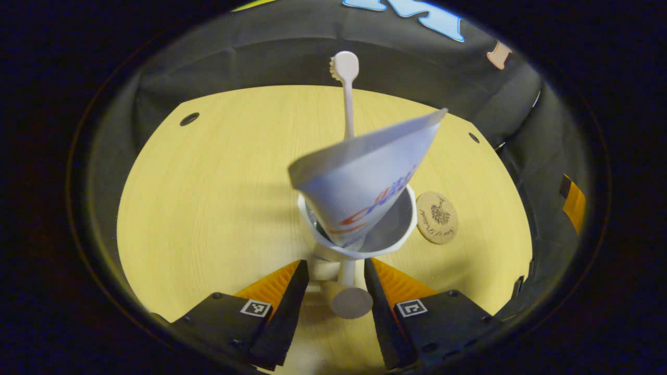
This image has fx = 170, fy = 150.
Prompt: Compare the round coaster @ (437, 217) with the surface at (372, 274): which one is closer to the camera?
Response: The surface at (372, 274)

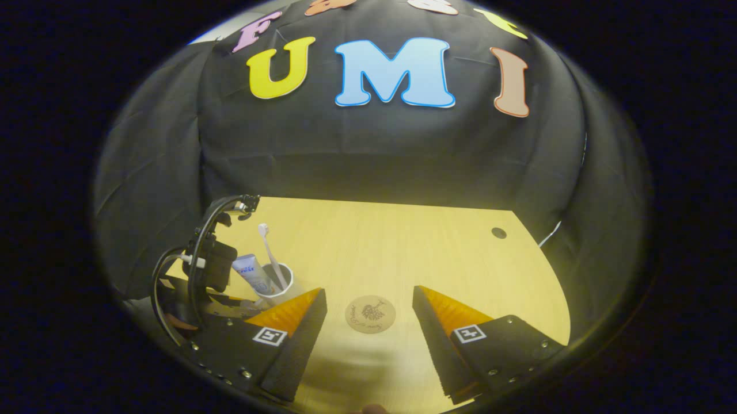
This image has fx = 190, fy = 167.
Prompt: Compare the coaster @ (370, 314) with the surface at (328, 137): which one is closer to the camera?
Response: The coaster @ (370, 314)

